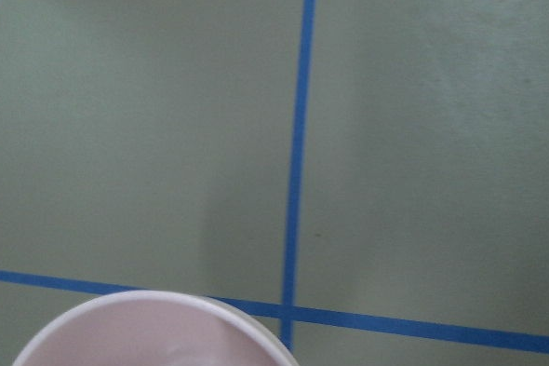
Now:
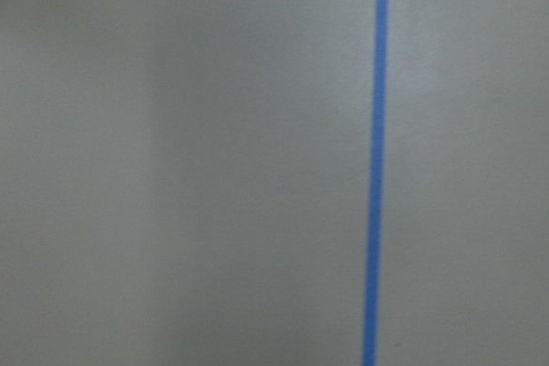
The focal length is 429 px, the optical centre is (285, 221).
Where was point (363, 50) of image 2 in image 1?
out of view
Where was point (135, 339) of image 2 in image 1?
[45, 198]
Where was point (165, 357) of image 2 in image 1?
[63, 214]
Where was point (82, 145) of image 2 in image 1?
[34, 40]
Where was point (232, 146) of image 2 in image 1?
[140, 35]
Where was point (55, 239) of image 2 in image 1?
[5, 116]
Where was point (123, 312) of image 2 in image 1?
[40, 176]
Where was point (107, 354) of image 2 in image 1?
[25, 210]
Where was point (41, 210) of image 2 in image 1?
[0, 93]
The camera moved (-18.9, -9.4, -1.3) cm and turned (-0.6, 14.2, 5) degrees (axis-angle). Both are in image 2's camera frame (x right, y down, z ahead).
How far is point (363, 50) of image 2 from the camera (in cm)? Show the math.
Match in image 1: out of view, so can't triangulate
Estimated depth ≈ 34.9 cm
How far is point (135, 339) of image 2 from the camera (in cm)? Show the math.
Match in image 1: (45, 198)
Lens distortion: small
With the camera's turn undone = (45, 198) rotated by (0.6, -14.2, -5) degrees = (-123, 219)
Disparity in x = -123 − 135 = -258 px
Pixels from centre = -123 − 285 = -408 px
Depth = (focal length × move right − pixels from centre × move ahead) ÷ disparity = (429 × (-18.9) − (-408) × (-1.3)) ÷ (-258) = (-8108.1 − 530.4) ÷ (-258) = -8638.5 ÷ (-258) = 33.5 cm
